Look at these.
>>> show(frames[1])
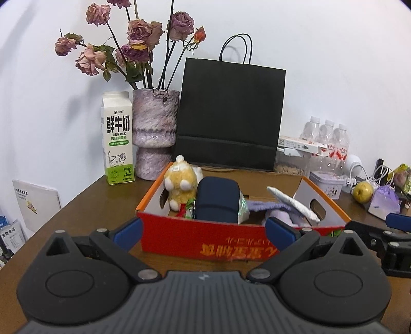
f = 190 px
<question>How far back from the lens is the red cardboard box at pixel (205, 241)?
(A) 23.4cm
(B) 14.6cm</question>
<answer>(A) 23.4cm</answer>
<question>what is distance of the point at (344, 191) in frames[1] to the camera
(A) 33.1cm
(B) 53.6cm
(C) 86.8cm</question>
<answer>(B) 53.6cm</answer>
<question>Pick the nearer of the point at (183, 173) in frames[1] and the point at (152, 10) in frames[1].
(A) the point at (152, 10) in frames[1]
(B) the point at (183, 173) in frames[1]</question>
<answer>(B) the point at (183, 173) in frames[1]</answer>
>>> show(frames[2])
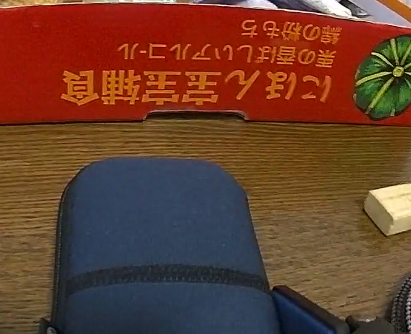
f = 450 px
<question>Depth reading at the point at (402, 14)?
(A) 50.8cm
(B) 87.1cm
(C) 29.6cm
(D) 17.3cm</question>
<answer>(C) 29.6cm</answer>
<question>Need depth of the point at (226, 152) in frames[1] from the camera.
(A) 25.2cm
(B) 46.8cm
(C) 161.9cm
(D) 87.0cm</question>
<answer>(B) 46.8cm</answer>
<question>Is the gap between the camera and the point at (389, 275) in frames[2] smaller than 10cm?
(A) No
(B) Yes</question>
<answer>(A) No</answer>
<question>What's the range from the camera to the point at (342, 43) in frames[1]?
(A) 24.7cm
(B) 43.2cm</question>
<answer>(B) 43.2cm</answer>
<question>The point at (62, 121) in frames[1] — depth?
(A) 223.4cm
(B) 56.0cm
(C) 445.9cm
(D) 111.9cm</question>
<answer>(B) 56.0cm</answer>
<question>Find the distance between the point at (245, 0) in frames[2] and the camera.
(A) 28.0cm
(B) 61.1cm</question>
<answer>(A) 28.0cm</answer>
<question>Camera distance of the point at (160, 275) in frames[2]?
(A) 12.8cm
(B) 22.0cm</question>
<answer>(A) 12.8cm</answer>
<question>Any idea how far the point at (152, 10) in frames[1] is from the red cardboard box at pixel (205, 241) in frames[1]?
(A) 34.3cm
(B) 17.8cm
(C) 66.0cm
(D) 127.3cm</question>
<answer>(C) 66.0cm</answer>
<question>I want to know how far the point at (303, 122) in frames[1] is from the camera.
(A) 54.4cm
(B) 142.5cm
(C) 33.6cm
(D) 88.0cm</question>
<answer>(A) 54.4cm</answer>
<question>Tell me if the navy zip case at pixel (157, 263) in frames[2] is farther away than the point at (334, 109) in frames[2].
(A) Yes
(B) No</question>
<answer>(B) No</answer>
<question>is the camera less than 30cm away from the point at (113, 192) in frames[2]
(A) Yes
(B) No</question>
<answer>(A) Yes</answer>
